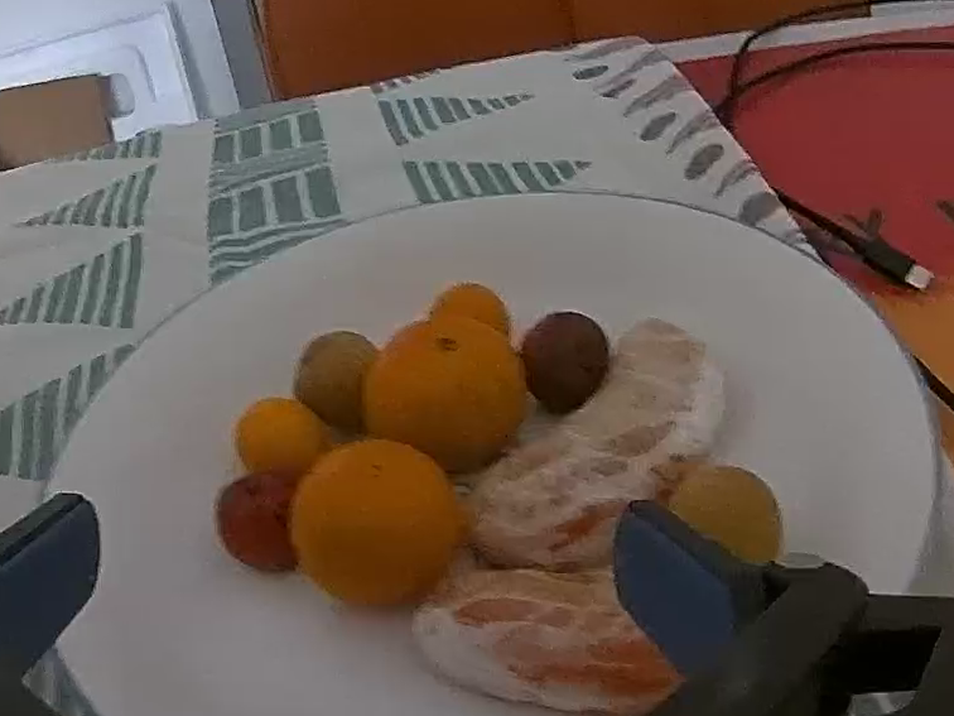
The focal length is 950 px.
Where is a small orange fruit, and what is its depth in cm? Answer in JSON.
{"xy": [376, 523], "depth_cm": 19.6}
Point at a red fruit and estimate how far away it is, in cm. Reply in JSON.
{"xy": [250, 512], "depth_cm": 21.9}
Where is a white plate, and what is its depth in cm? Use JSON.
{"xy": [208, 661], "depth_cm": 18.9}
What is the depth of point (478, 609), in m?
0.179
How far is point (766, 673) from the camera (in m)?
0.068
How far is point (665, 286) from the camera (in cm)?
25.3
